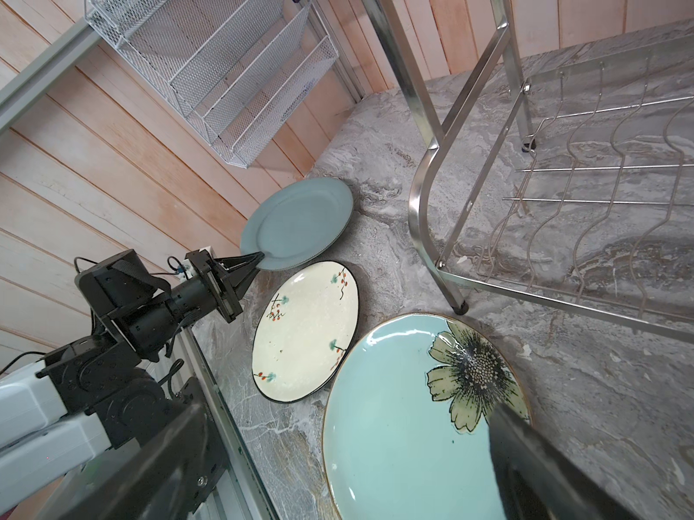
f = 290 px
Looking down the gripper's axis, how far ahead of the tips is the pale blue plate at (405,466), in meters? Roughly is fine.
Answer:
0.10m
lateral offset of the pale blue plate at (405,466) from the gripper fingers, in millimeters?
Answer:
right 50mm
